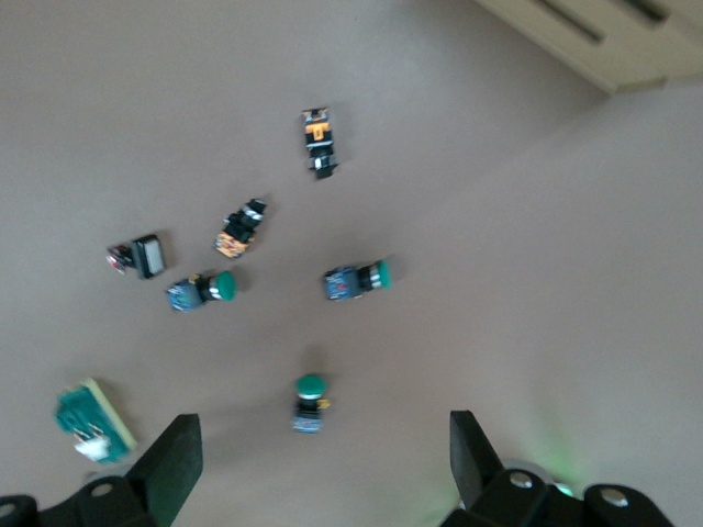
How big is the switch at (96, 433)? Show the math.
Physical span ≈ 12.2 cm
Edges: (68, 390), (115, 460)
Apparent span = √((115 - 68)² + (460 - 390)²) = 84 px
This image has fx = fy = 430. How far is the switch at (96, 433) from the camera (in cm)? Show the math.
Depth = focal length · physical span / apparent span = 430 · 12.2 / 84 = 62.5 cm
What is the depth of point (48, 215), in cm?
52.8
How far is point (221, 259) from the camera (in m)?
0.547
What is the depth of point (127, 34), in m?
0.467
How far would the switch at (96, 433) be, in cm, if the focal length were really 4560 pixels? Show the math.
Depth = focal length · physical span / apparent span = 4560 · 12.2 / 84 = 662.3 cm
